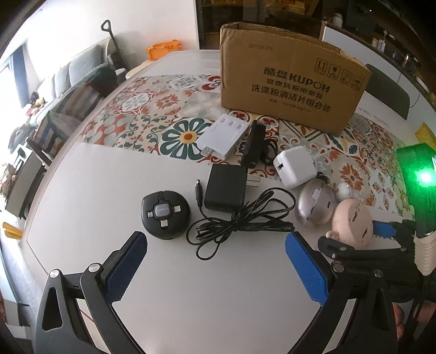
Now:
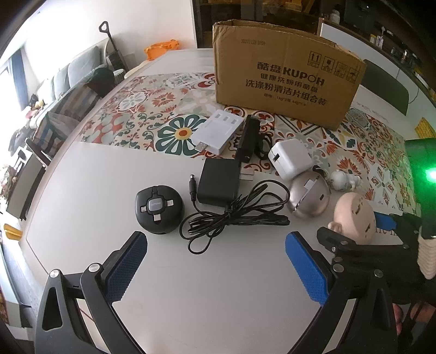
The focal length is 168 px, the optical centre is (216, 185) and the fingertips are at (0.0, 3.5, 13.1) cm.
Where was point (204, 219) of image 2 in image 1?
[212, 226]
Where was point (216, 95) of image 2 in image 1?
[221, 99]
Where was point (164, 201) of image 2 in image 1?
[171, 206]
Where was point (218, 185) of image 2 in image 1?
[226, 191]
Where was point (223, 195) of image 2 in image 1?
[230, 201]
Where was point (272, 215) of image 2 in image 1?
[279, 222]
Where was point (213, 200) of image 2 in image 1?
[220, 206]
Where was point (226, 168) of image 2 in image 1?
[233, 175]
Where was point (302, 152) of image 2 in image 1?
[308, 161]
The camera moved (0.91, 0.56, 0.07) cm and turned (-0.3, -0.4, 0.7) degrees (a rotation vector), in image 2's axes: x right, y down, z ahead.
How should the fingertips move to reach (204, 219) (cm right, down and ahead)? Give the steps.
Same point in image 1: (212, 226)
Lens distortion: small
Corrected for the turn = (212, 226) rotated by (0.3, 0.4, -0.7) degrees = (214, 225)
Parallax in x = 214 - 204 = 10 px
Pixels from centre = 214 - 216 = -2 px
Depth = (focal length · move right - pixels from centre · move ahead) / parallax = (168 · 0.91 - (-2) · 0.07) / 10 = (152.88 - (-0.14)) / 10 = 153.02 / 10 = 15.3 cm
Right of the camera = (x - centre x) · depth / focal length = (204 - 216) · 15.3 / 168 = -1.1 cm
Down from the camera = (y - centre y) · depth / focal length = (219 - 185) · 15.3 / 168 = 3.1 cm
From the fingertips = (right, down, depth) - fingertips = (-1.1, 3.1, 15.3) - (0.0, 3.5, 13.1) = (-1.1, -0.4, 2.2) cm
Between the fingers? no
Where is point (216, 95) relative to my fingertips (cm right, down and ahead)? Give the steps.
Same point in image 1: (221, 99)
Lens distortion: too large to triangulate
Estimated depth ≈ 26.2 cm
Right of the camera ≈ 0.1 cm
Down from the camera ≈ -15.5 cm
From the fingertips = (right, down, depth) - fingertips = (0.1, -15.5, 26.2) - (0.0, 3.5, 13.1) = (0.1, -19.0, 13.1) cm
Between the fingers? no
